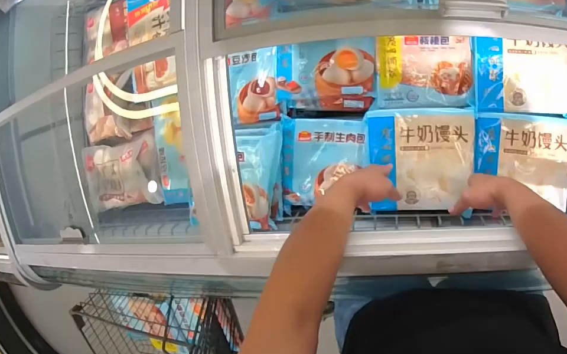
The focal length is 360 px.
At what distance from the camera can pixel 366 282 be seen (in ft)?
2.062

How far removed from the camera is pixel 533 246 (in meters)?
0.370

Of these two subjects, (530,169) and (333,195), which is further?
(530,169)

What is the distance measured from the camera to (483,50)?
0.597m

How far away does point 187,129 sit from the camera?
50.9 centimetres

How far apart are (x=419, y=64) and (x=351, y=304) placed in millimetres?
493

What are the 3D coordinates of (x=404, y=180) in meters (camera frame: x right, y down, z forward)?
(0.244, 0.006, 0.701)

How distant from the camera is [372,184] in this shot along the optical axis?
0.533m

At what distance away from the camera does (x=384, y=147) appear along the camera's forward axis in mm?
711

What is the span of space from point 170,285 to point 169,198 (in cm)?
23.3

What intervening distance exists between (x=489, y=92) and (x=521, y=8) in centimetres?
19.2

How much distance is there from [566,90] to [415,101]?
32.1 centimetres

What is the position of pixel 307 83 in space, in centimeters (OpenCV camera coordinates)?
(4.2, -19.9, 76.3)

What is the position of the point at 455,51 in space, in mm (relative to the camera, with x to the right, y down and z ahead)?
(329, -269, 652)

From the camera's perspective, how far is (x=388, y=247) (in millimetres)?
495

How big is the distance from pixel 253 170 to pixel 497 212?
495 millimetres

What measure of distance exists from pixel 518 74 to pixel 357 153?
14.72 inches

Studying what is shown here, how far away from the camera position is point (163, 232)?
2.884ft

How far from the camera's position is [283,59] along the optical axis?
760 mm
